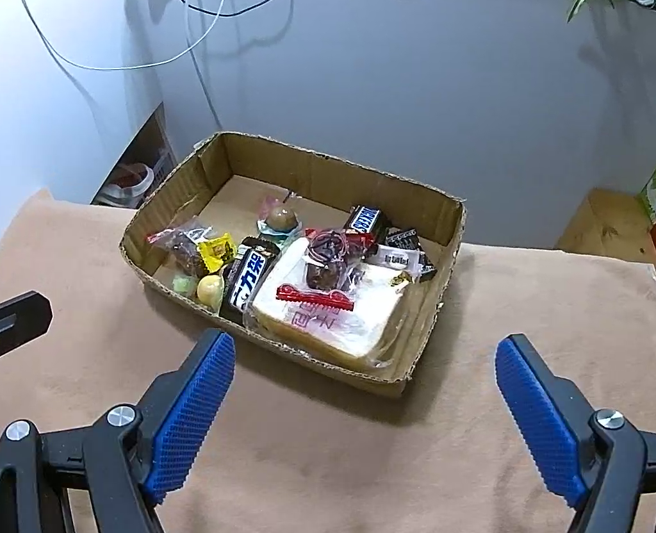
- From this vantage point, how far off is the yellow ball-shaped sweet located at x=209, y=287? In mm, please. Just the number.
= 303
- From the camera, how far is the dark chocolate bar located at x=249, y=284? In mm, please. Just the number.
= 322
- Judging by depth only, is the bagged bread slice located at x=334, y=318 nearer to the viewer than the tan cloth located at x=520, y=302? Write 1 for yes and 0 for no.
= 1
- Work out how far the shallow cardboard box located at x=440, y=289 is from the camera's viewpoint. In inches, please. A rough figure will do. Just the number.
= 11
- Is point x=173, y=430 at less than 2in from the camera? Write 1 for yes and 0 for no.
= 0
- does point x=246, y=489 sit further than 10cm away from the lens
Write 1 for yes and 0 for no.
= 1
